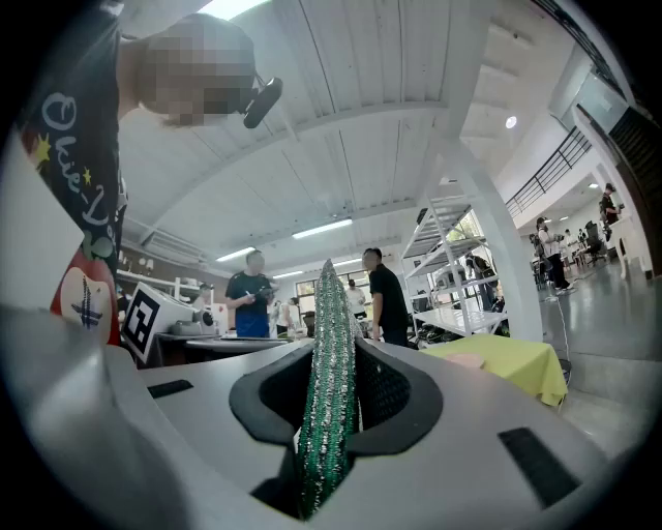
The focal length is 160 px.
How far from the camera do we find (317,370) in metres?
0.07

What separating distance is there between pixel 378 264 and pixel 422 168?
193.1 centimetres

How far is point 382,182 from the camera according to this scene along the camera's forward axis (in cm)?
248.6

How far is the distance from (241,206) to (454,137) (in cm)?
340.9

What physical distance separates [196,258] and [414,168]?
17.670 ft

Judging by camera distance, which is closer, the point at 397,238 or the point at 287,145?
the point at 287,145

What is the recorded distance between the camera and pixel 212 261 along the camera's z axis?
12.683 ft

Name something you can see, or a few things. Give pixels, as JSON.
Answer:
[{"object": "plate", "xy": [469, 360]}]

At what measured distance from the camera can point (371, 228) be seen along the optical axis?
13.444ft

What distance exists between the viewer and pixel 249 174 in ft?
6.19

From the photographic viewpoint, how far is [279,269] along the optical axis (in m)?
5.22

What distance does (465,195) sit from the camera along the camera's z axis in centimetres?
135.6

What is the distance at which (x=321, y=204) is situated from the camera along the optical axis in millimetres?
2852

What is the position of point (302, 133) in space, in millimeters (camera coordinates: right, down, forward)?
(-368, -1367, 1341)

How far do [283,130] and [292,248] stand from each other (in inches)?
134.27

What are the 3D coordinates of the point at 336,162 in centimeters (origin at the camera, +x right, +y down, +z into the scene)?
(-1.4, -143.3, 198.5)

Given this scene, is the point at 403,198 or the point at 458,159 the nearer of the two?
the point at 458,159

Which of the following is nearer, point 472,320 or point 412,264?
point 472,320
